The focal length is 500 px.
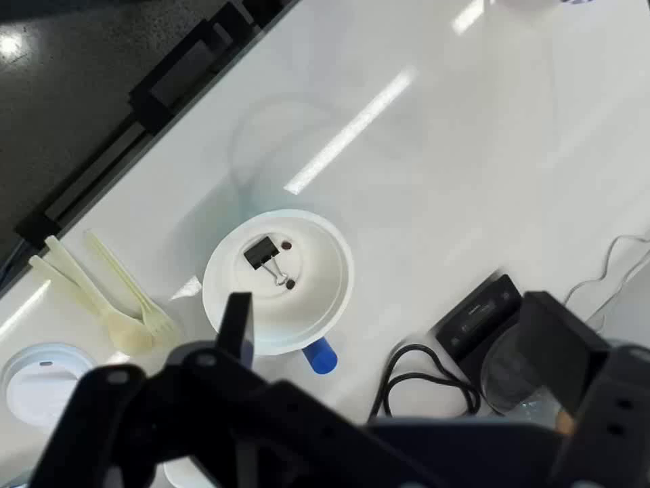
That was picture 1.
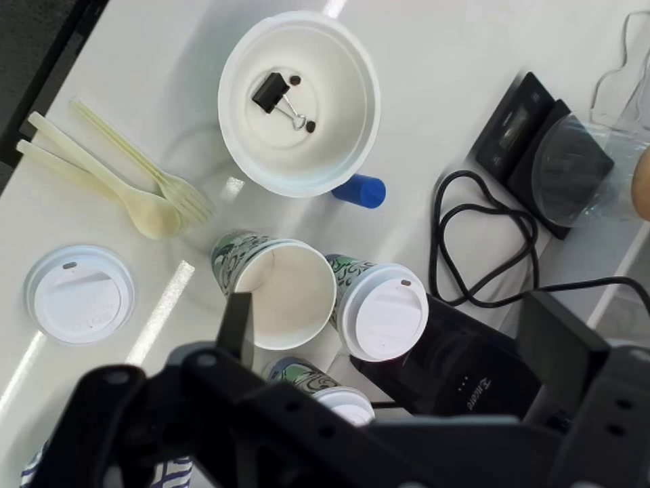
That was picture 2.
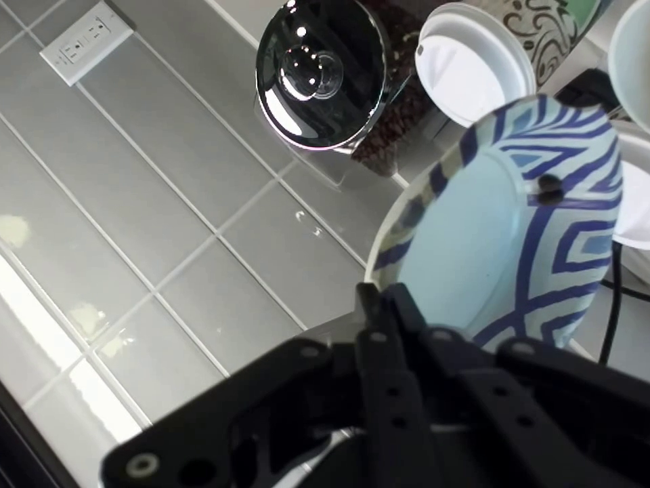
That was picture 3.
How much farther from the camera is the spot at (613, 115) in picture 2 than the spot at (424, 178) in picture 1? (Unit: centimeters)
12.5 cm
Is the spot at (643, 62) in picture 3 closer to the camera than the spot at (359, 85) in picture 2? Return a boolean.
true
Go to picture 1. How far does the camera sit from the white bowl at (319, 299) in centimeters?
53.8 cm
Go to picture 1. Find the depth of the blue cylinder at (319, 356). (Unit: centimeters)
52.2 cm
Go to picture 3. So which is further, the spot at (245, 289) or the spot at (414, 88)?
the spot at (245, 289)
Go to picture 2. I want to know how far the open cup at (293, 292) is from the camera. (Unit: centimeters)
41.8 cm
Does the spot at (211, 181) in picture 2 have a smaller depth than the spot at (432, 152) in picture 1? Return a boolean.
true
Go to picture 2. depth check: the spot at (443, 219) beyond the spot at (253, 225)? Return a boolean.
true
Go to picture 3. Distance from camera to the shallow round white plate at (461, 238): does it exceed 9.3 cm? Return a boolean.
true
